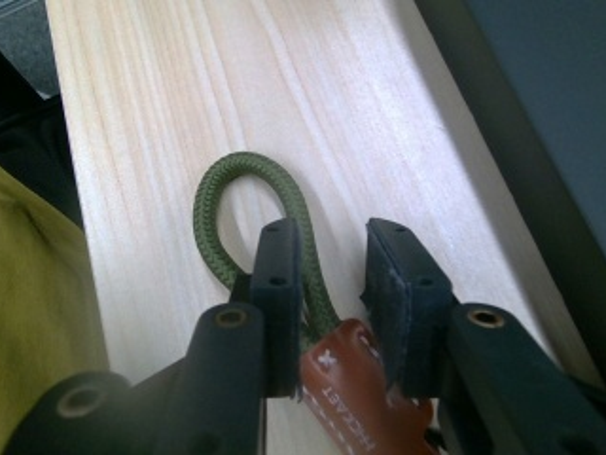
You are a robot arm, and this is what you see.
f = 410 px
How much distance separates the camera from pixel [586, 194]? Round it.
0.12 metres

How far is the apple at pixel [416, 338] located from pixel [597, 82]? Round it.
I don't see the apple anywhere in the frame.

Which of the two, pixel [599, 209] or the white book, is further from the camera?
I can't tell, because I don't see any white book.

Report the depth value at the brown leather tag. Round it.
0.08 metres

